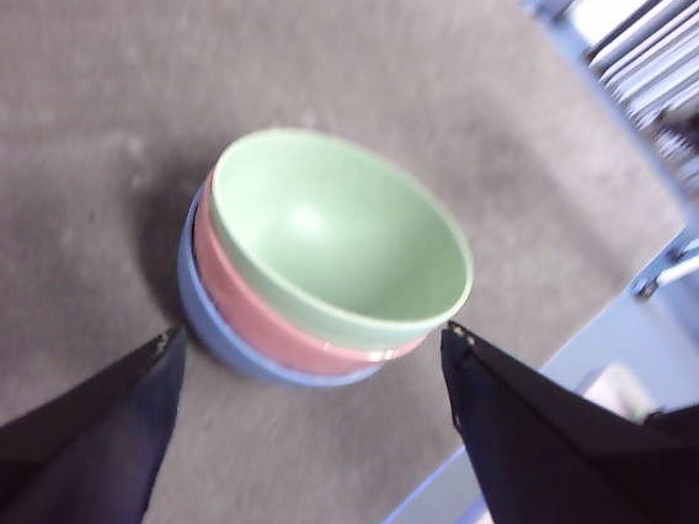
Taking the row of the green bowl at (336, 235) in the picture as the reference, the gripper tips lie below it.
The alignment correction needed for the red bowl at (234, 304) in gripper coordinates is 3.8cm left and 5.5cm down.
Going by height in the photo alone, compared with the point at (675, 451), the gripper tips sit higher.
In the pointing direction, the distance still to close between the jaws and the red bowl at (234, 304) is 12.2cm.
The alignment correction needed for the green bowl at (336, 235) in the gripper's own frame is 1.5cm right and 6.7cm down.
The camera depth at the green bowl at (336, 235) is 38.5cm.
